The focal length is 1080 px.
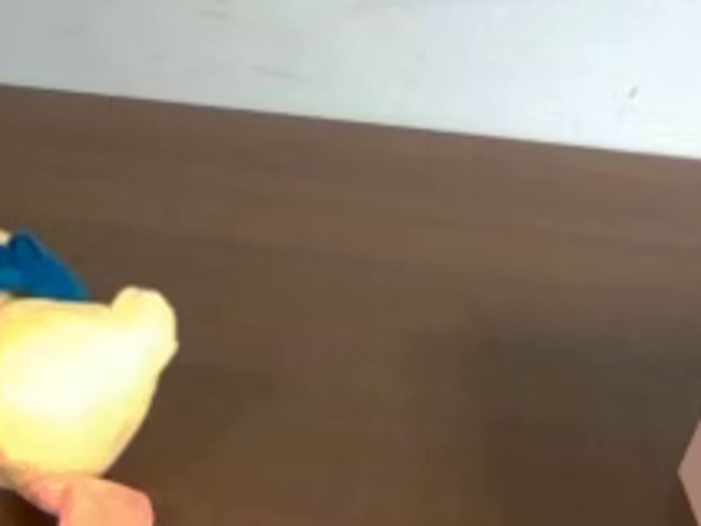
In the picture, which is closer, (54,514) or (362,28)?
(54,514)

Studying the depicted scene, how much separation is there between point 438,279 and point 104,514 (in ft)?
0.73

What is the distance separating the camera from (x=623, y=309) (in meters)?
0.49

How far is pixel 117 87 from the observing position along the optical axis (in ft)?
2.02

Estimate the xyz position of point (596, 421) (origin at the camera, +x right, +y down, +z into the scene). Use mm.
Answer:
(87, 58, 419)

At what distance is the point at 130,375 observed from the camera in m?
0.32

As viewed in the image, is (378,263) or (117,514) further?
(378,263)

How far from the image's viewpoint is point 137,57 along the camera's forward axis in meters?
0.61

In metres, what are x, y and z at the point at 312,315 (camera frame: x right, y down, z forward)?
(-0.017, 0.022, 0.451)

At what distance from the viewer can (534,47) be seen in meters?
0.61

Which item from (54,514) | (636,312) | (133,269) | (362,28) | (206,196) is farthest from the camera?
(362,28)

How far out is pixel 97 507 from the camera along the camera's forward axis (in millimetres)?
312

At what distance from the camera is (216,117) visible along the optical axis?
610 mm

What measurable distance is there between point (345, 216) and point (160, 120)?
0.14 m

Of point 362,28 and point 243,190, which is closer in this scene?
point 243,190

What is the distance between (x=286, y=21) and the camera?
0.60m

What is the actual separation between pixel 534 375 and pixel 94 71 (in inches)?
12.47

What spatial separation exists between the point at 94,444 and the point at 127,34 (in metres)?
0.34

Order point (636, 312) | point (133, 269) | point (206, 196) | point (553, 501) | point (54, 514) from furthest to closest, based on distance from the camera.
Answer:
1. point (206, 196)
2. point (636, 312)
3. point (133, 269)
4. point (553, 501)
5. point (54, 514)

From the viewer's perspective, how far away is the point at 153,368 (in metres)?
0.33

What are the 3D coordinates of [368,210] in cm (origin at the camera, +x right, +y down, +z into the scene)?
(0.6, -2.6, 54.0)

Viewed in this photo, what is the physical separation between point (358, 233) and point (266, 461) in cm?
17.3

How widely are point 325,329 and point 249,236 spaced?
0.08 metres
